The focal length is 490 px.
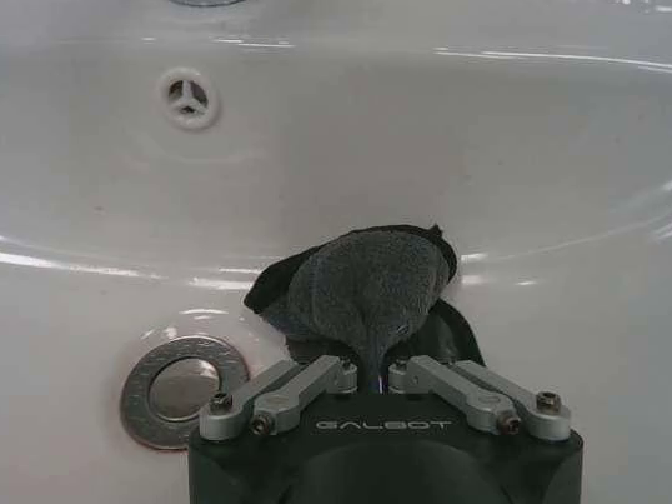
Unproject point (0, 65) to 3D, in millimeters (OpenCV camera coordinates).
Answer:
(-164, -91, 236)

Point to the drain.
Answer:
(181, 388)

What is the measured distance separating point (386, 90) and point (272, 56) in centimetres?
5.5

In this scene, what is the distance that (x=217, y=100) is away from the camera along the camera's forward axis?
235mm

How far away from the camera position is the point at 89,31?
233mm

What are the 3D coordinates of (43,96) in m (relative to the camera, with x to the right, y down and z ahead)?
(-0.148, -0.078, 0.244)

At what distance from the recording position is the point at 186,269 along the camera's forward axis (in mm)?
288

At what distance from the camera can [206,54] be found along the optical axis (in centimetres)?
22.5

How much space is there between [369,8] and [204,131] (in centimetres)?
10.2

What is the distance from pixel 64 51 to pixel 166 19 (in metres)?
0.053

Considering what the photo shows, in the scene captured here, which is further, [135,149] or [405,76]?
[135,149]

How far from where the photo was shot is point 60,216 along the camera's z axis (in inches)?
11.13

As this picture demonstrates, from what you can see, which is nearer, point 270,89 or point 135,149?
point 270,89

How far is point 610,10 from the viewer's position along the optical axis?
0.226 metres

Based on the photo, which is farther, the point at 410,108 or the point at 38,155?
the point at 38,155

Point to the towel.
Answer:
(367, 292)

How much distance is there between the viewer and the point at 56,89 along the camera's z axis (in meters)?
0.242

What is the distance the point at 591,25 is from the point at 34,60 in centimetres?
26.8

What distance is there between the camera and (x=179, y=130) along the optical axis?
0.808 ft
